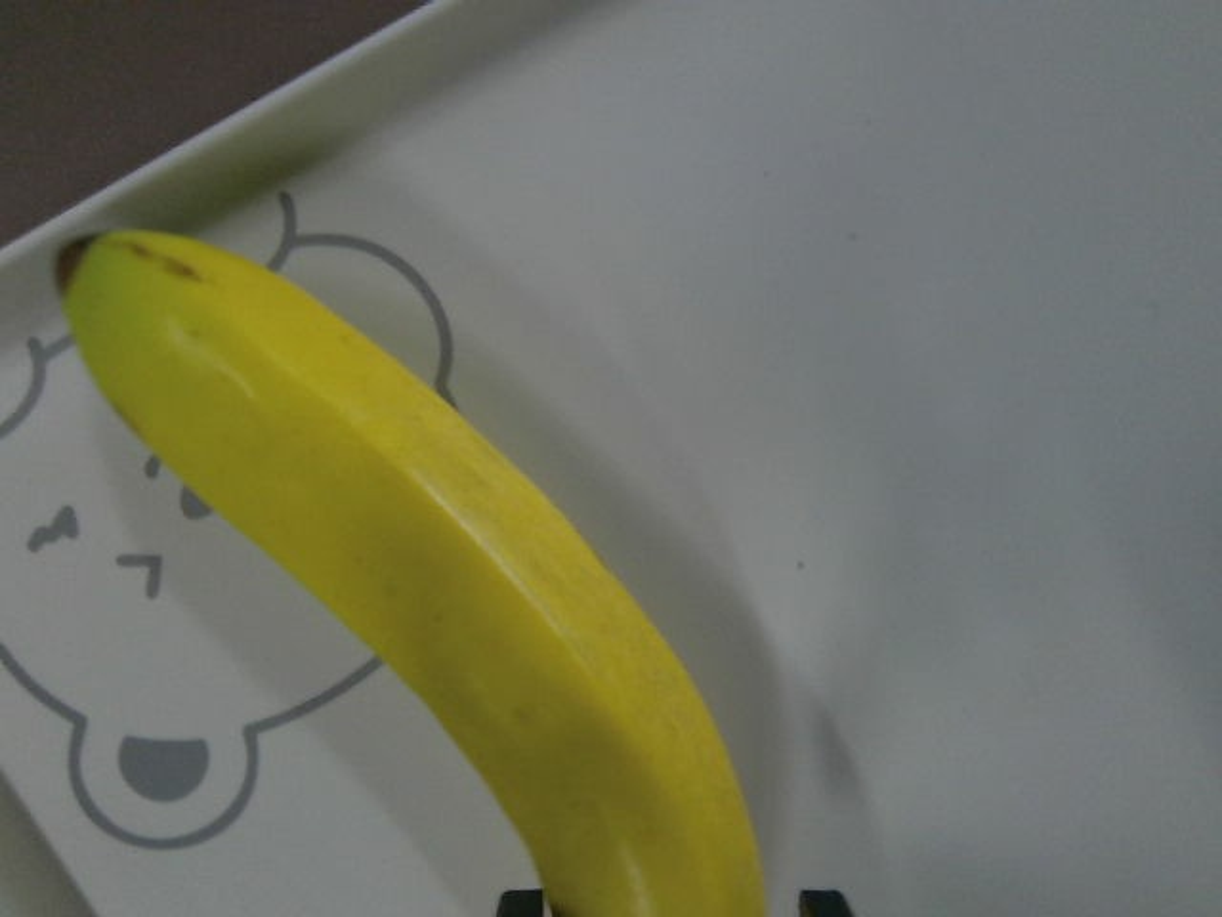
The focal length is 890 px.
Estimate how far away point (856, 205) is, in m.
0.178
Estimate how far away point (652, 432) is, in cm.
17.6
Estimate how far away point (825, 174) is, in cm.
17.7
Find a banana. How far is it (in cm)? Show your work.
Pixel: (302, 434)
Edges: (355, 632), (528, 481)
Span in pixels = √((528 - 355)² + (632 - 481)²) = 230 px
Real span ≈ 3.3 cm
Depth = focal length · real span / span in pixels = 890 · 3.3 / 230 = 12.8 cm
